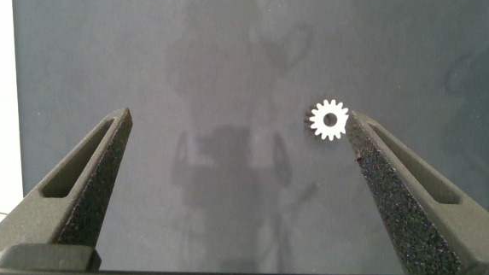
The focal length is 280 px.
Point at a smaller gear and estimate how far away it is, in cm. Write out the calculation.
Position in the image: (328, 117)
Edge pixels: (328, 102), (328, 138)
Size in the image = 138 − 102 = 36 px
True size ≈ 3.9 cm
Distance from the camera = focal length × true size / size in the image = 280 × 3.9 / 36 = 30.3 cm
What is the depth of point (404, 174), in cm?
8.7
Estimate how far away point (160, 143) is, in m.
0.324
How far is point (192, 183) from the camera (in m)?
0.323
